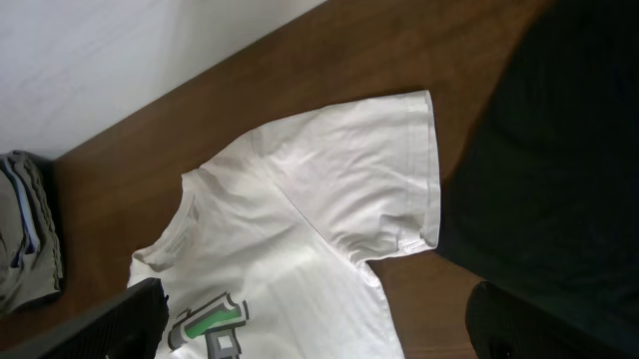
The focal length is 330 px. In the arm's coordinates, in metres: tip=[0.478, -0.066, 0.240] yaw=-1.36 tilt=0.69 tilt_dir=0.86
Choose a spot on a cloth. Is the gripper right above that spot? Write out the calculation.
Cloth: pixel (540, 228)
Going straight down, the gripper lands at: (430, 239)
Gap right in the image ≈ 0.091 m
Gap up in the image ≈ 0.012 m
Image right, in the arm's axes = (cos(yaw), sin(yaw)) = (cos(-1.36), sin(-1.36)) = (0.209, -0.978)
Image up, in the arm's axes = (-sin(yaw), cos(yaw)) = (0.978, 0.209)
Move = gap right × image right + gap up × image up = 0.091 × (0.209, -0.978) + 0.012 × (0.978, 0.209) = (0.031, -0.086) m
New position = tip + move = (0.478, -0.066) + (0.031, -0.086) = (0.509, -0.152) m
Distance to move = √(0.031² + (-0.086)²) = 0.091 m
Lined up (within 0.02 m)? 0.091 ≥ 0.02, so no
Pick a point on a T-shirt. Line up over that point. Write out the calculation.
T-shirt: pixel (312, 200)
Going straight down, the gripper lands at: (430, 239)
Gap right in the image ≈ -0.130 m
Gap up in the image ≈ 0.038 m
Image right, in the arm's axes = (cos(yaw), sin(yaw)) = (cos(-1.36), sin(-1.36)) = (0.209, -0.978)
Image up, in the arm's axes = (-sin(yaw), cos(yaw)) = (0.978, 0.209)
Move = gap right × image right + gap up × image up = -0.130 × (0.209, -0.978) + 0.038 × (0.978, 0.209) = (0.010, 0.135) m
New position = tip + move = (0.478, -0.066) + (0.010, 0.135) = (0.488, 0.069) m
Distance to move = √(0.010² + 0.135²) = 0.135 m
Lined up to begin with (within 0.02 m)? 0.135 ≥ 0.02, so no
